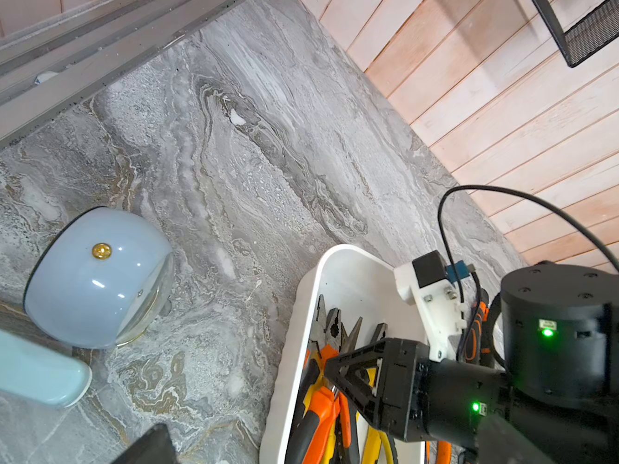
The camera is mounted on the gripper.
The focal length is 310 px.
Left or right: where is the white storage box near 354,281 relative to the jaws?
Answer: That's right.
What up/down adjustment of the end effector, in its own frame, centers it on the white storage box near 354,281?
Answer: It's 4.7 in down.
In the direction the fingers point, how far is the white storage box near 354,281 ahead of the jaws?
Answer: 10.8 in forward.
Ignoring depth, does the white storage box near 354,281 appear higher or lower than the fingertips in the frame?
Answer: In the frame, the white storage box near 354,281 appears higher than the fingertips.
